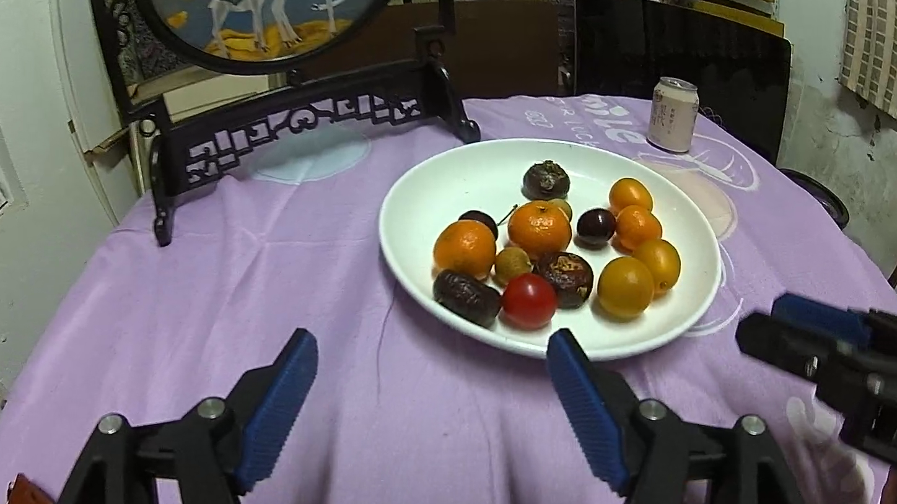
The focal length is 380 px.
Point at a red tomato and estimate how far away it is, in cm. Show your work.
Location: (528, 296)
Edges: (516, 325), (542, 277)
Apparent span = √((542 - 516)² + (325 - 277)²) = 55 px
Physical span ≈ 3.0 cm
Distance from the camera = focal length · physical span / apparent span = 380 · 3.0 / 55 = 20.7 cm
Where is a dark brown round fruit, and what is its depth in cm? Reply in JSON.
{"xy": [566, 271], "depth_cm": 22.2}
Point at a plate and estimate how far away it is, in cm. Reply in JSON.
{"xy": [480, 176], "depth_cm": 35.2}
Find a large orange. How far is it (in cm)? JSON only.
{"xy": [539, 226], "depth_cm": 24.7}
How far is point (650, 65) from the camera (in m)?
0.95
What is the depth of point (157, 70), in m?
1.04
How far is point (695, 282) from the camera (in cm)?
21.2
